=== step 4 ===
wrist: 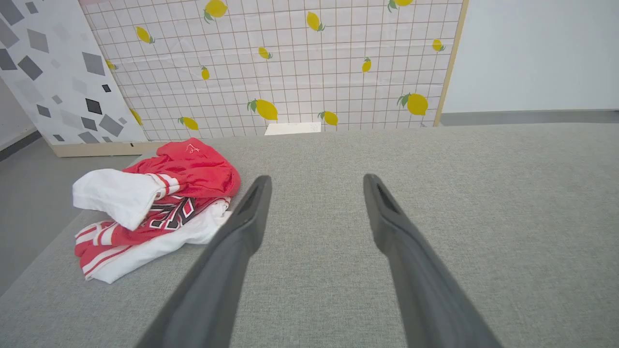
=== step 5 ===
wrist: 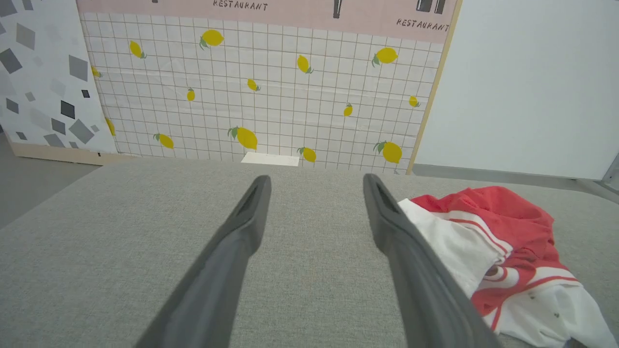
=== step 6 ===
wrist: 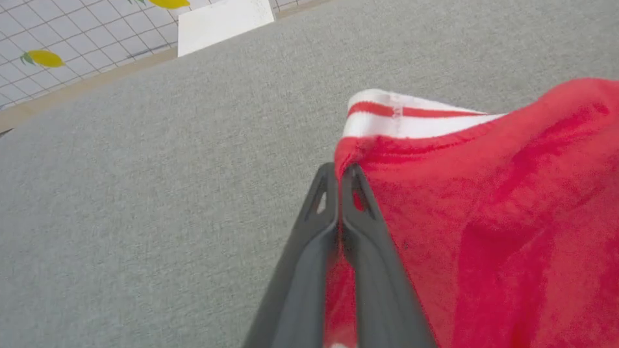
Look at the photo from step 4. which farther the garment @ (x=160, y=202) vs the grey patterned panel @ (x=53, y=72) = grey patterned panel
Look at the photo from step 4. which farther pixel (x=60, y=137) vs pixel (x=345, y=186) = pixel (x=60, y=137)
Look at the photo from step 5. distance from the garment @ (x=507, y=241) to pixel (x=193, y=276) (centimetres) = 25.5
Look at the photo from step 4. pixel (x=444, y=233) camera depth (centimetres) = 23.9
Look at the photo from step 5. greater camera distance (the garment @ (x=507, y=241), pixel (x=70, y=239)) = pixel (x=70, y=239)
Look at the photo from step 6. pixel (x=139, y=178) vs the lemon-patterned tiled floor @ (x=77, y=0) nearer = pixel (x=139, y=178)
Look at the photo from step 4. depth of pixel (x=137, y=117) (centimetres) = 96.7
